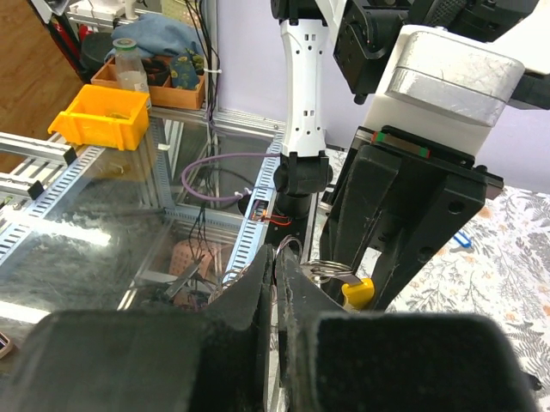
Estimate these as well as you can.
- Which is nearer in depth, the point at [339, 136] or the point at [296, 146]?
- The point at [296, 146].
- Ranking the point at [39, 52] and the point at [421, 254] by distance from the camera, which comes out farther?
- The point at [39, 52].
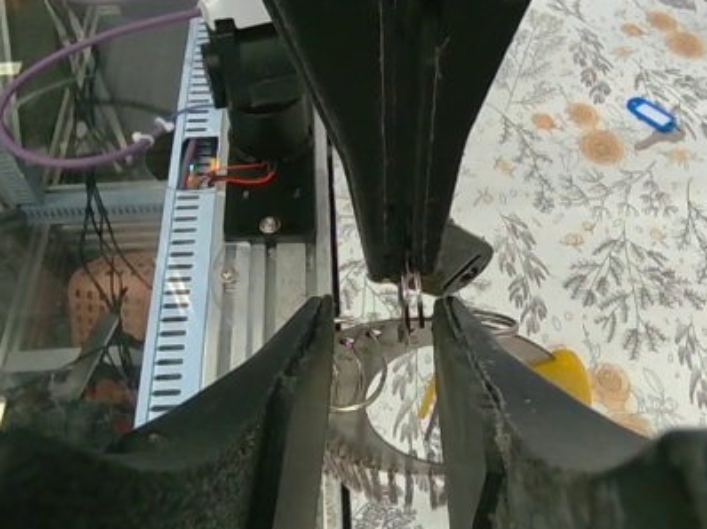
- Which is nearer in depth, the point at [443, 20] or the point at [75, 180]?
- The point at [443, 20].
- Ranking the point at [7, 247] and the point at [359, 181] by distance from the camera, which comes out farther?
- The point at [7, 247].
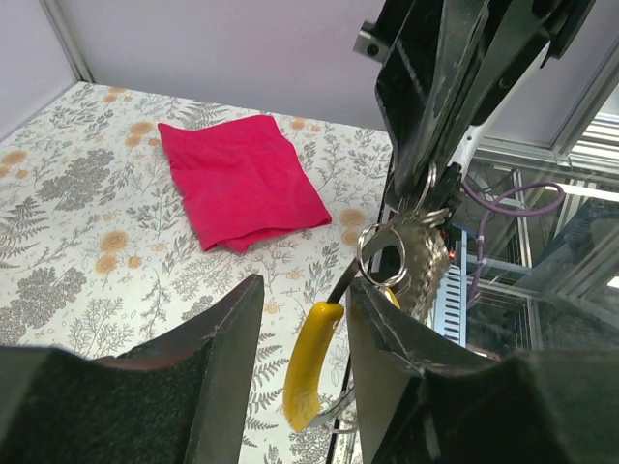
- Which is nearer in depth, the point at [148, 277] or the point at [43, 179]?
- The point at [148, 277].
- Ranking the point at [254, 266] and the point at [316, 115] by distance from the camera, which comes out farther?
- The point at [316, 115].
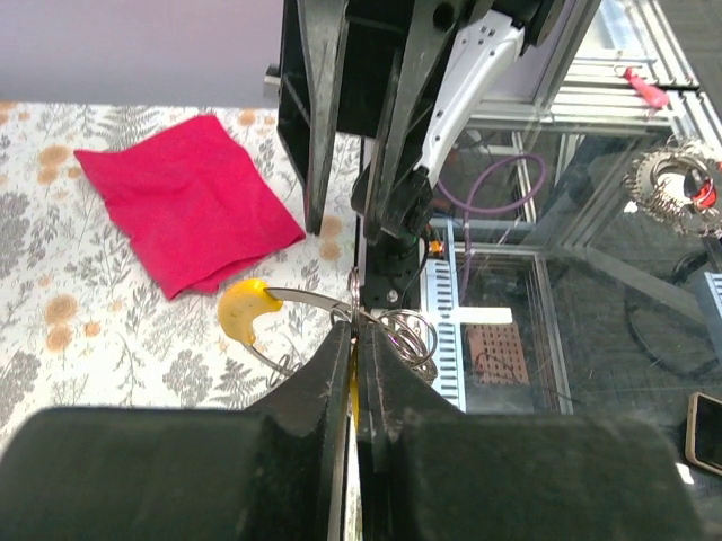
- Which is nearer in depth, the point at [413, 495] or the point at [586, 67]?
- The point at [413, 495].
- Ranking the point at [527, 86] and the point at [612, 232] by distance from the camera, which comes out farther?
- The point at [527, 86].
